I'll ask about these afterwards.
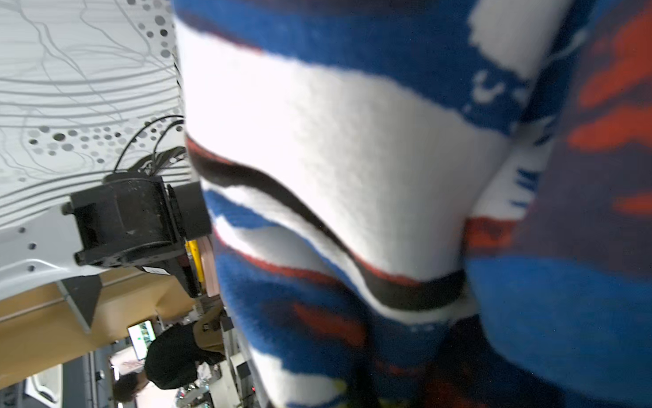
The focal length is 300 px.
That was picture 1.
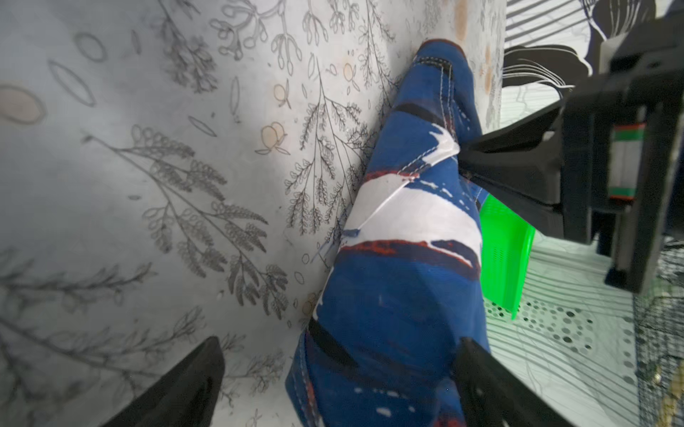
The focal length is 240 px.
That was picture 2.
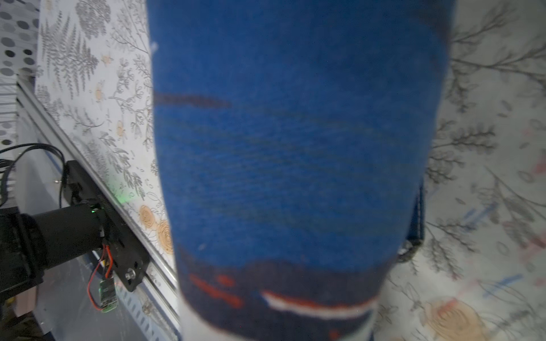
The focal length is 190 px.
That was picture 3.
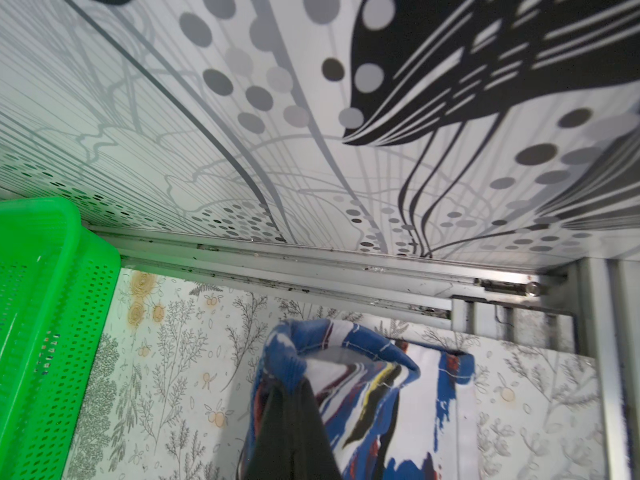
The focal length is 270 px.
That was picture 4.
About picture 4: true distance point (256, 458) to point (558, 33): 13.6 cm
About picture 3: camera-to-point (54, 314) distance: 44.6 cm
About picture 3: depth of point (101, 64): 23.4 cm
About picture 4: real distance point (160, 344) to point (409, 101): 35.6 cm
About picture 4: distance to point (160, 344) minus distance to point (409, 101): 19.8 cm
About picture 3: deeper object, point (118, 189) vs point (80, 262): point (80, 262)
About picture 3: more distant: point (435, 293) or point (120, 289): point (120, 289)
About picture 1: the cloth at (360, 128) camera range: 4.9 cm
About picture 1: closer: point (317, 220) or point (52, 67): point (317, 220)
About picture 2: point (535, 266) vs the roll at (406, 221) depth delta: 60.7 cm
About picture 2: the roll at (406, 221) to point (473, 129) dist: 9.9 cm
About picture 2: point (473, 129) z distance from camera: 17.1 cm
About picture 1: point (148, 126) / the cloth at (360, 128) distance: 68.2 cm
